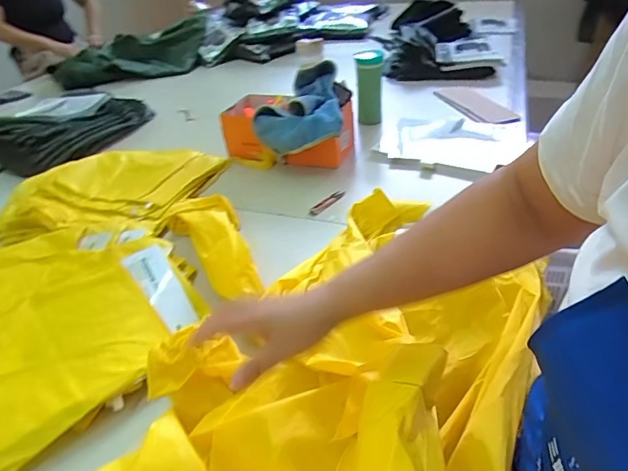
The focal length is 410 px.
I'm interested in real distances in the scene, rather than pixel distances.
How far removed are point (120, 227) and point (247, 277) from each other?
33.1cm

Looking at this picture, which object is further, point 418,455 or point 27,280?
point 27,280

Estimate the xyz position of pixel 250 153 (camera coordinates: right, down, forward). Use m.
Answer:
(-0.165, -0.211, 1.072)

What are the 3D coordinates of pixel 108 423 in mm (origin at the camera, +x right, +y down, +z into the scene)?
(-253, 231, 512)

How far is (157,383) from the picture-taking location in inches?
18.93

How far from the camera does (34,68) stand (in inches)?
77.59

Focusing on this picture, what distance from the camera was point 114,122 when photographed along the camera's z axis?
4.121ft

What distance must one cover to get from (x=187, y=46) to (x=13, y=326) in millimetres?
1628

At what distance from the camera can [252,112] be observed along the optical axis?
1.036 meters

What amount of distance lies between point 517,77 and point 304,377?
4.974 ft

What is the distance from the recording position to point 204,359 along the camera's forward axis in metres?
0.483

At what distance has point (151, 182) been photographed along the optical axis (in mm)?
1017

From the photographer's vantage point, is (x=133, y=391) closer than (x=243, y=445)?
No

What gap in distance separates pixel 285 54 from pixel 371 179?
138.2 centimetres

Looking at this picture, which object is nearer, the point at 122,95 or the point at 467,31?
the point at 122,95

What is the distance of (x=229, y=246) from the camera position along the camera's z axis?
0.658 meters

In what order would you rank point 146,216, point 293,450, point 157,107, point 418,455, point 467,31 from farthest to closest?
point 467,31 → point 157,107 → point 146,216 → point 293,450 → point 418,455

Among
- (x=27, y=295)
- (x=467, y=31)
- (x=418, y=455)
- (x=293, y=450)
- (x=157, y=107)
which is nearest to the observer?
(x=418, y=455)

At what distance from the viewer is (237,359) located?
0.504m

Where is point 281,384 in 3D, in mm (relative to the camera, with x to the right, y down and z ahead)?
(-39, 175, 488)

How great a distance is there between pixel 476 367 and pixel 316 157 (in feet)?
2.360

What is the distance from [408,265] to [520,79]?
1.480 m

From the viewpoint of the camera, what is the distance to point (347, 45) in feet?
7.267
